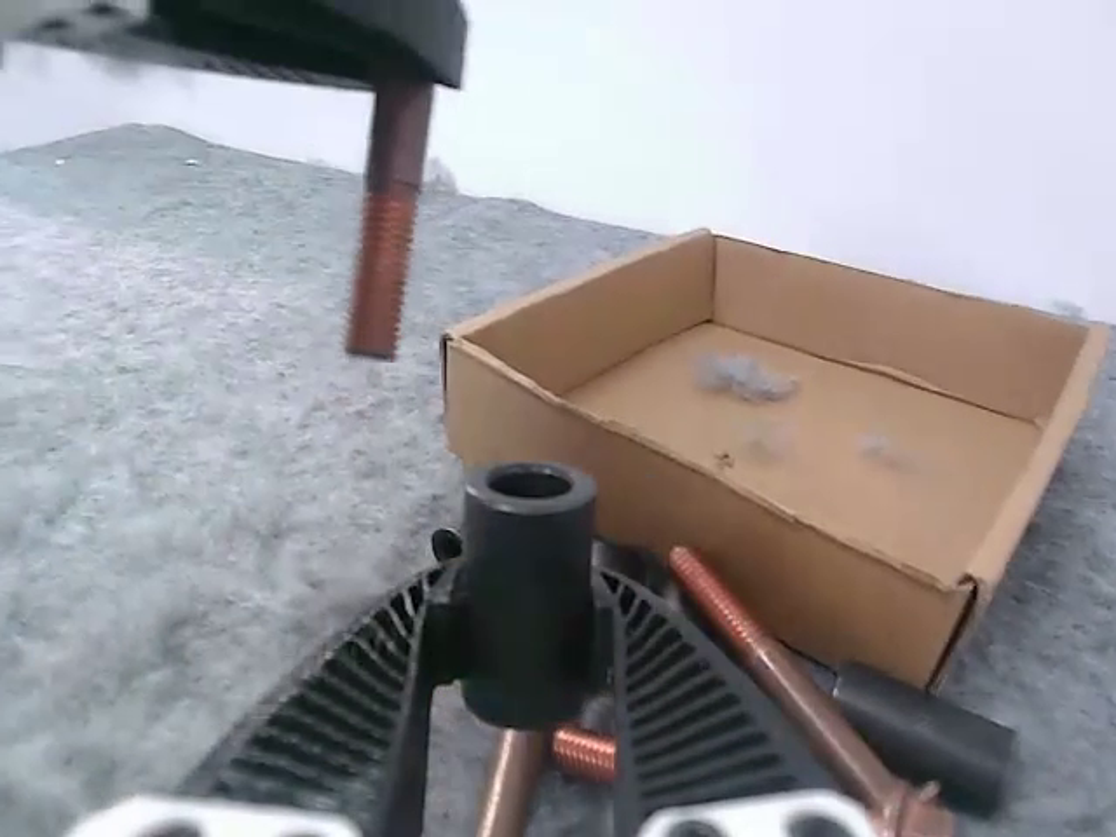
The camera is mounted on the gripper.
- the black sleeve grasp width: 20 millimetres
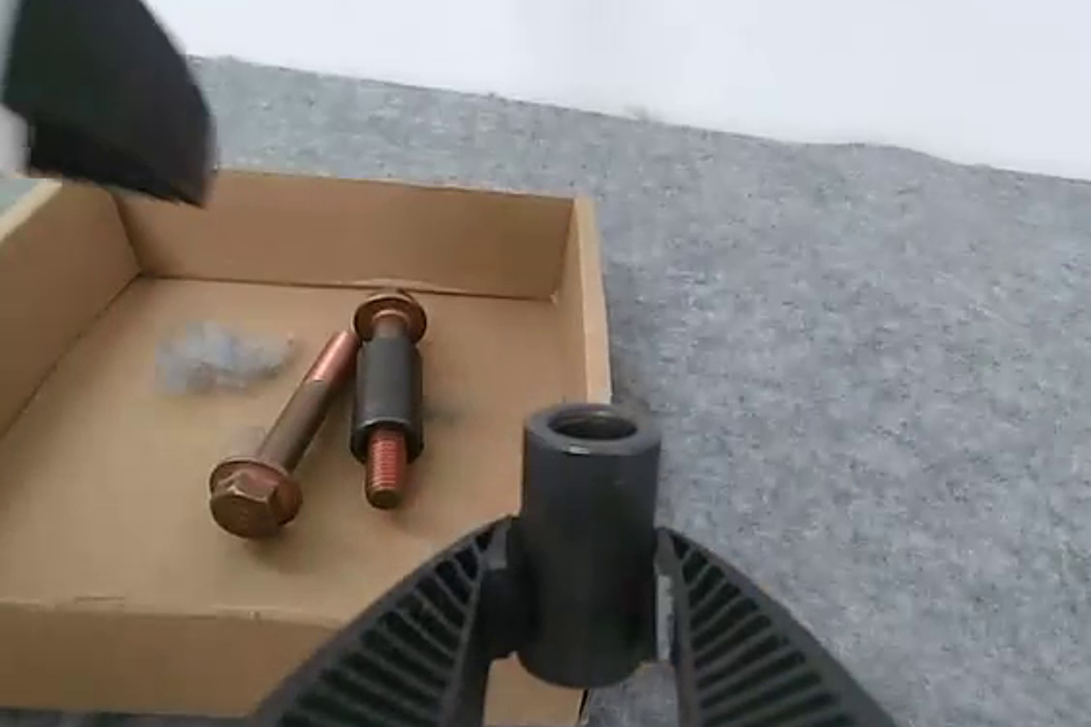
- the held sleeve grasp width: 18 millimetres
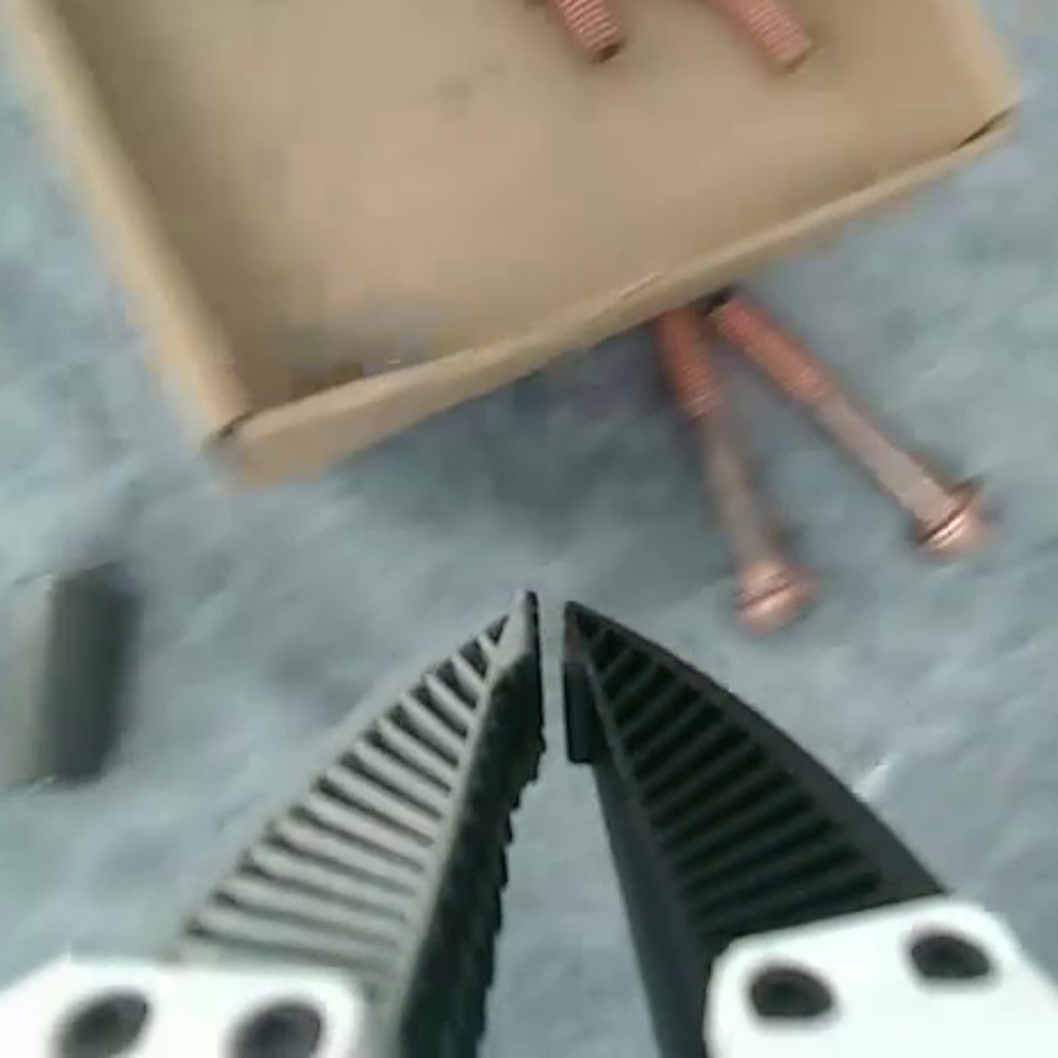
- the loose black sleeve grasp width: 19 millimetres
